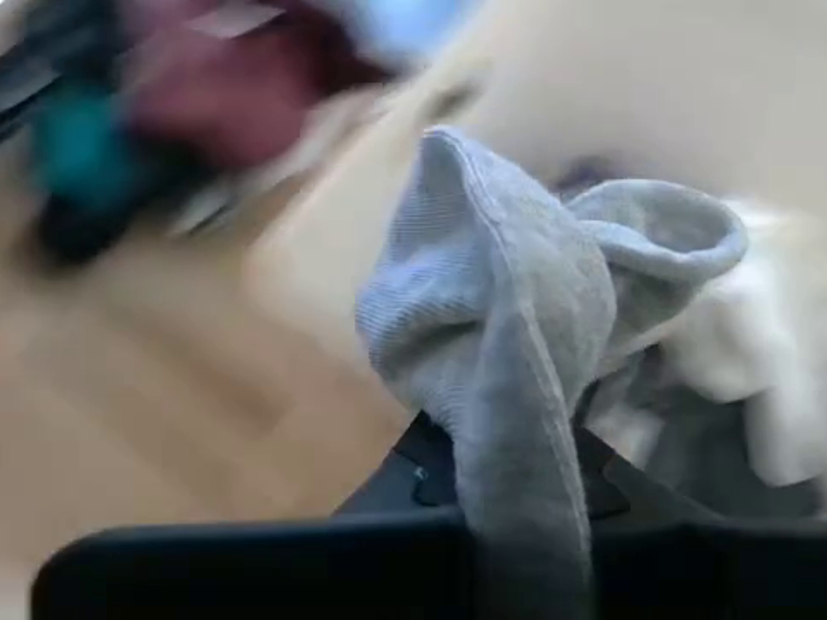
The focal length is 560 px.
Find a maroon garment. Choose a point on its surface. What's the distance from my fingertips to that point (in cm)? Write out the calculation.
Where the fingertips would meet: at (502, 404), depth: about 10.9 cm
Maroon garment: at (224, 93), depth: about 46.3 cm
Forward = object depth - fingertip depth = 46.3 - 10.9 = 35.4 cm
Right of the fingertips: about -19.7 cm
Down from the fingertips: about -19.8 cm
Straight-line distance = sqrt(forward^2 + right^2 + down^2) = sqrt(35.4^2 + (-19.7)^2 + (-19.8)^2) = 45.1 cm
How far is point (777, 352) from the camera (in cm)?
30.6
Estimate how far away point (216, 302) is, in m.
0.488
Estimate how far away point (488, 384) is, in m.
0.076
